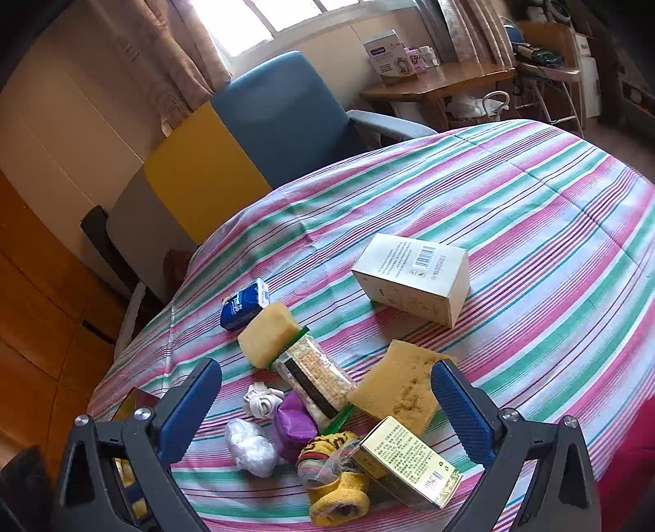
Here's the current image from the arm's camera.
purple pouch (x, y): column 293, row 422
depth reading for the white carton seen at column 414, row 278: 192 millimetres.
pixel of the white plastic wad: column 250, row 446
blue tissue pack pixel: column 244, row 305
